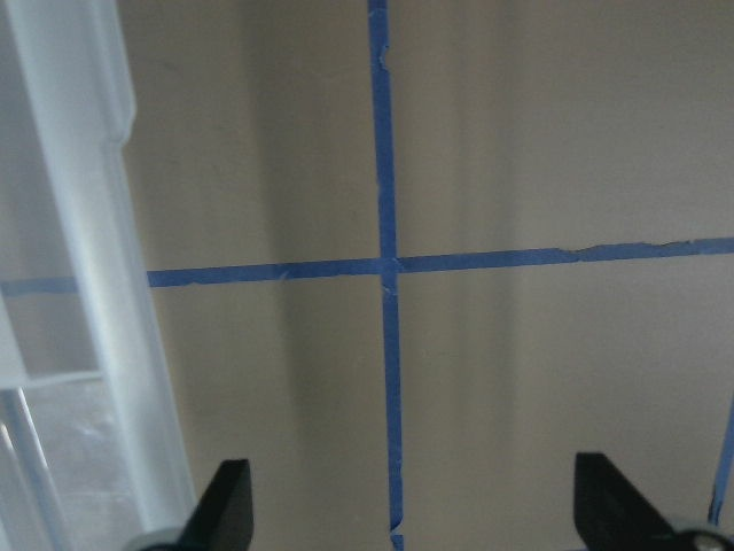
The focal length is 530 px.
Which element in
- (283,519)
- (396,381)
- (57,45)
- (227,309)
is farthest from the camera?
(283,519)

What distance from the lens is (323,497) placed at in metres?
0.37

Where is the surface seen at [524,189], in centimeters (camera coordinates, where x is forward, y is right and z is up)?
(30.7, 8.9, 4.9)

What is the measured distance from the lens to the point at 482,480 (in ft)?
1.23

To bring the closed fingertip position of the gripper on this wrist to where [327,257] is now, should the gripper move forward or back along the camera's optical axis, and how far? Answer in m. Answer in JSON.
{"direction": "forward", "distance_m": 0.153}

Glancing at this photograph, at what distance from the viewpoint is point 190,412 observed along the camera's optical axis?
34.2cm

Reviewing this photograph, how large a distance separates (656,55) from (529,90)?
0.233 ft

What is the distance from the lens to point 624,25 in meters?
0.28

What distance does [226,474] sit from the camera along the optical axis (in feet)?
0.44

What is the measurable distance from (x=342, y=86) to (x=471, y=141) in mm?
77

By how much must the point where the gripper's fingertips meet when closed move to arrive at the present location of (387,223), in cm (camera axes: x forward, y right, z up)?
(14.8, -0.2, 8.8)

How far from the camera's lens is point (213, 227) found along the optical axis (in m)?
0.30

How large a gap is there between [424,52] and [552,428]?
0.835 ft

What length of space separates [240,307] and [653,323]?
0.26m

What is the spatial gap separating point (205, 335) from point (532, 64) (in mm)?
242

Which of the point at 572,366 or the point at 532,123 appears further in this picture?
the point at 572,366

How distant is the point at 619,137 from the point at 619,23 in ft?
0.19

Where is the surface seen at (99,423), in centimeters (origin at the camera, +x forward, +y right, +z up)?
(34.0, -17.2, -9.4)

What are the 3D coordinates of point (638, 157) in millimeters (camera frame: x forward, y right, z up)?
(304, 154, 67)

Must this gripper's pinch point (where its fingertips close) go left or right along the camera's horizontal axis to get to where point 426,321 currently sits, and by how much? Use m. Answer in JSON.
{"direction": "right", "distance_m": 0.023}

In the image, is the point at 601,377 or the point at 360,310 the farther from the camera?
the point at 601,377

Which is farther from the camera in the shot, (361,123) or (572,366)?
(572,366)

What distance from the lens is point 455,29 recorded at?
0.906 ft

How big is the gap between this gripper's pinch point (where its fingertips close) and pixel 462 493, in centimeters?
24.2

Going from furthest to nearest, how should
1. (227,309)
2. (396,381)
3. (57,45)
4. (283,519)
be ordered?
(283,519), (396,381), (227,309), (57,45)

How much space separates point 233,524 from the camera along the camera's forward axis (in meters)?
0.13

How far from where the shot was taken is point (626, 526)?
0.11m
